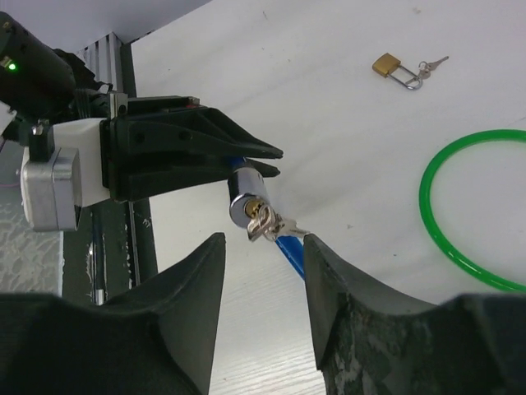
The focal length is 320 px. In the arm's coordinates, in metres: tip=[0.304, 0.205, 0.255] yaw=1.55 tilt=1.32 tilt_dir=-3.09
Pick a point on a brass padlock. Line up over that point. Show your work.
Brass padlock: at (388, 63)
Going straight down, the gripper lands at: (332, 306)
Error right in the picture ~ 0.109 m
Error up in the picture ~ 0.320 m
Picture right, in the arm's axes = (cos(yaw), sin(yaw)) = (cos(1.55), sin(1.55)) = (0.021, 1.000)
Picture up, in the arm's axes = (-sin(yaw), cos(yaw)) = (-1.000, 0.021)
Move = error right * picture right + error up * picture up = 0.109 * (0.021, 1.000) + 0.320 * (-1.000, 0.021) = (-0.318, 0.116) m
New position = tip + move = (0.304, 0.205) + (-0.318, 0.116) = (-0.014, 0.321) m
Length of the move = sqrt((-0.318)**2 + 0.116**2) = 0.338 m
Lined up before moving (within 0.02 m)? 0.338 >= 0.02, so no
